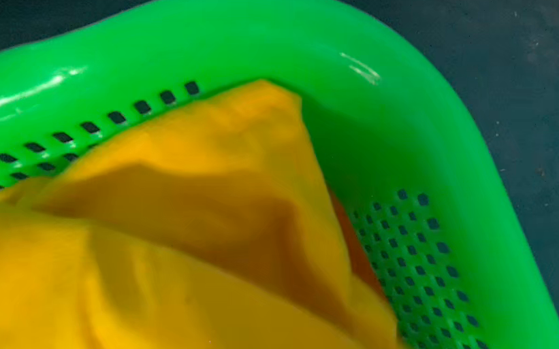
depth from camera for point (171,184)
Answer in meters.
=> Point (171,184) lies at roughly 0.152 meters from the camera.
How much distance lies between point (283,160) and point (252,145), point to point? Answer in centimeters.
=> The Euclidean distance from point (283,160) to point (252,145) measures 1.1 centimeters.
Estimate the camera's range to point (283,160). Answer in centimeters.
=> Along the camera's viewing axis, point (283,160) is 15.0 centimeters out.
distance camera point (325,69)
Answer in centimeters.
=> Seen from the camera, point (325,69) lies at a depth of 14.1 centimeters.
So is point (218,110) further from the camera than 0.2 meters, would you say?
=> no
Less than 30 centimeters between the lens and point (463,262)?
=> yes
